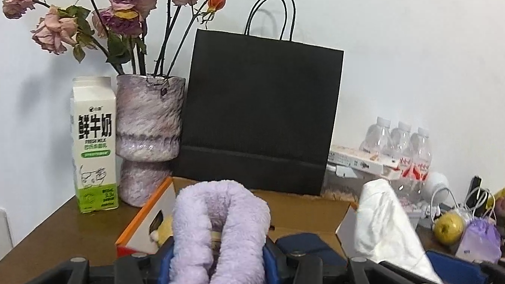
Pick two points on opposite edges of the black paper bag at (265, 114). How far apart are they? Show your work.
Physical size ≈ 24.7 cm
Edges: (186, 101), (333, 125)
Size in the image = sqrt((333 - 186)^2 + (125 - 101)^2) = 149 px
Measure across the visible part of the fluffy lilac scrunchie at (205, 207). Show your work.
Physical size ≈ 3.9 cm
Edges: (174, 245), (262, 257)
Size in the image = sqrt((262 - 174)^2 + (257 - 245)^2) = 89 px
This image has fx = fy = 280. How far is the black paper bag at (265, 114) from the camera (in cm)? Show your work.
Distance = focal length * physical size / size in the image = 280 * 24.7 / 149 = 46.4 cm
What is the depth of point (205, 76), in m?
0.439
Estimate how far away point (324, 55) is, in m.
0.406
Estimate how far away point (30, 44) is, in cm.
52.4
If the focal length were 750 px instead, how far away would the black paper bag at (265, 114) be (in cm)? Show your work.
Distance = focal length * physical size / size in the image = 750 * 24.7 / 149 = 124.3 cm
